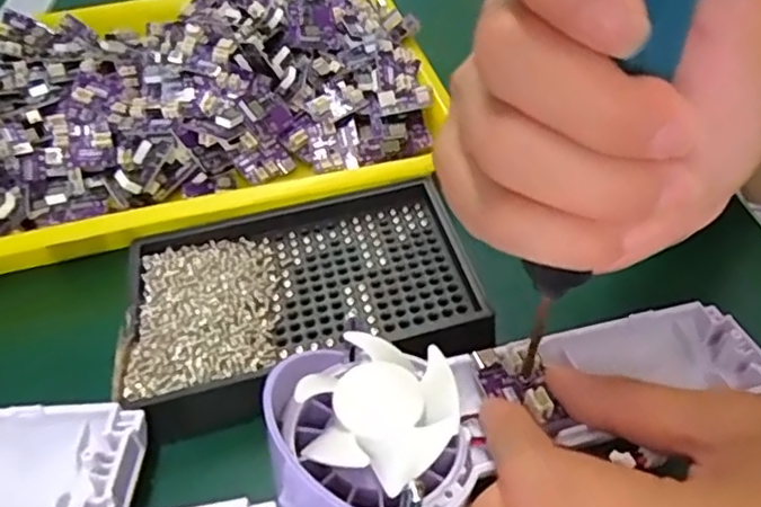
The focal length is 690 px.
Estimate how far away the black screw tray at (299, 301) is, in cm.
28.2
